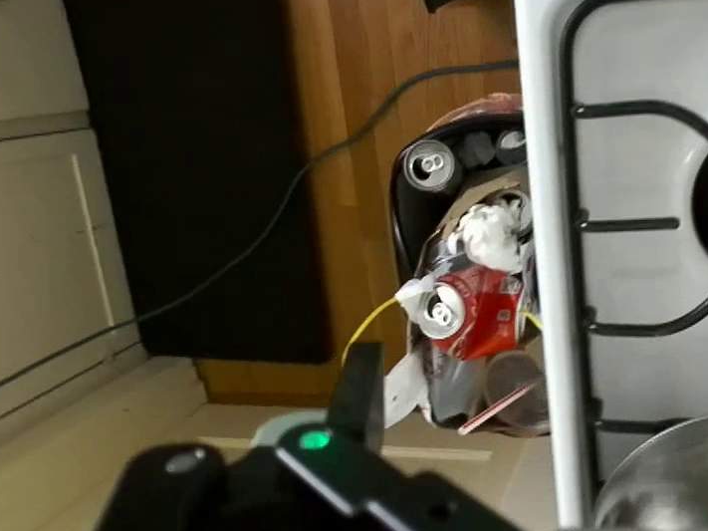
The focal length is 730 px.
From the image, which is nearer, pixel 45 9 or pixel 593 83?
pixel 593 83

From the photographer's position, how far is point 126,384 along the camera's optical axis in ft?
5.648

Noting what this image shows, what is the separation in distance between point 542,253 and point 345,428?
11.62 inches

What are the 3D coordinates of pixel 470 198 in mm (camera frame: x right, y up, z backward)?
(115, 66, -713)

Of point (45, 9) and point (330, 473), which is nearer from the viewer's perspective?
point (330, 473)

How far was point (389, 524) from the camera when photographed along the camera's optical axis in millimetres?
88

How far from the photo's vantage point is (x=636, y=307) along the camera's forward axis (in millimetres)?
399

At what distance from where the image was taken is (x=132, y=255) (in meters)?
1.783

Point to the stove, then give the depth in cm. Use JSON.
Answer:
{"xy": [671, 48], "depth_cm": 35.0}

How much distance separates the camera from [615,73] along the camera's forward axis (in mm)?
364

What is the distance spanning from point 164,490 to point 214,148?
5.039 feet

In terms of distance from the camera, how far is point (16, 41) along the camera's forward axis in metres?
1.570

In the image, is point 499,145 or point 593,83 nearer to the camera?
point 593,83

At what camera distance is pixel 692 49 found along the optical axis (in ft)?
1.137

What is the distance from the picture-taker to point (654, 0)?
34.7cm

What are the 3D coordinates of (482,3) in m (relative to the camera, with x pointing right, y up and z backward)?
(0.222, 0.450, -1.254)

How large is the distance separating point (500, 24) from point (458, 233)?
0.696 meters

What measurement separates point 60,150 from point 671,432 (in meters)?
1.553
